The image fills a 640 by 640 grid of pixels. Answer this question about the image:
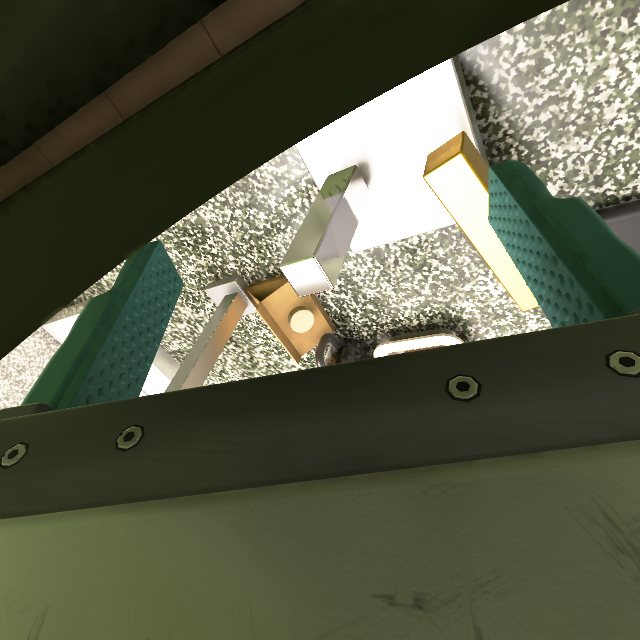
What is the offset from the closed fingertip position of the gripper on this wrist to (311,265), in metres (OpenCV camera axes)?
(-0.006, -0.005, 0.137)

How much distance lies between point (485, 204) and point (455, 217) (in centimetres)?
2.1

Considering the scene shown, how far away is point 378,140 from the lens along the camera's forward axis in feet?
1.159

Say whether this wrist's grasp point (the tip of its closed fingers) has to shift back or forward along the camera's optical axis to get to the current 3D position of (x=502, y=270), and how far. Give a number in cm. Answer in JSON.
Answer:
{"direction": "forward", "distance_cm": 17.0}

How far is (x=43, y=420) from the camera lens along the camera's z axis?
0.246 ft

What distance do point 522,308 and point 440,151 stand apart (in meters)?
0.137

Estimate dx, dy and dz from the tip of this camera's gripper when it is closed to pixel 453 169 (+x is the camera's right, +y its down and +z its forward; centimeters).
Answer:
(8.5, -6.5, 12.8)

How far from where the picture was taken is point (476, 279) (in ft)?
1.519

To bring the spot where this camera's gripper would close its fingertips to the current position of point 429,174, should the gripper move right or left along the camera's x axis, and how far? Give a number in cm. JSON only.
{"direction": "right", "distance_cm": 7.1}

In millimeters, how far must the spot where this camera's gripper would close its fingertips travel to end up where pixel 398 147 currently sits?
239

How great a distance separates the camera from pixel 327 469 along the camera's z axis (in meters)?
0.055

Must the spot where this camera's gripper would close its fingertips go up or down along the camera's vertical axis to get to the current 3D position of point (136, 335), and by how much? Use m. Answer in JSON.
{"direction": "down", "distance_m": 0.036}

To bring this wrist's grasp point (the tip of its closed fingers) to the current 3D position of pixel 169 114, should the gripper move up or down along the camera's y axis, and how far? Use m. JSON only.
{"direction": "up", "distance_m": 0.017}

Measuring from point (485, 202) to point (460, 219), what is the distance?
2.0 cm

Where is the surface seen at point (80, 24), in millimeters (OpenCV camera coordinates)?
(-264, -326, 478)

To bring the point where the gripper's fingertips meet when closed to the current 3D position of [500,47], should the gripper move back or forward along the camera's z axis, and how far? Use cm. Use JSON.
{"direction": "forward", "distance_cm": 16.8}

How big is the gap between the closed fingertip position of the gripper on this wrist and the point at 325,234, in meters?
0.152

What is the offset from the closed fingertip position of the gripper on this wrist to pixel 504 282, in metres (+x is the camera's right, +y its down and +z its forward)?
(0.138, 0.003, 0.177)

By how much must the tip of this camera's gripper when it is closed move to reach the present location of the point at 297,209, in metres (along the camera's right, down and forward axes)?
(-0.024, -0.087, 0.312)

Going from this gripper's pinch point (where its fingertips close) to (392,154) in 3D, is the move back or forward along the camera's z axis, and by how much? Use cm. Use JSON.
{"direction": "forward", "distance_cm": 20.8}
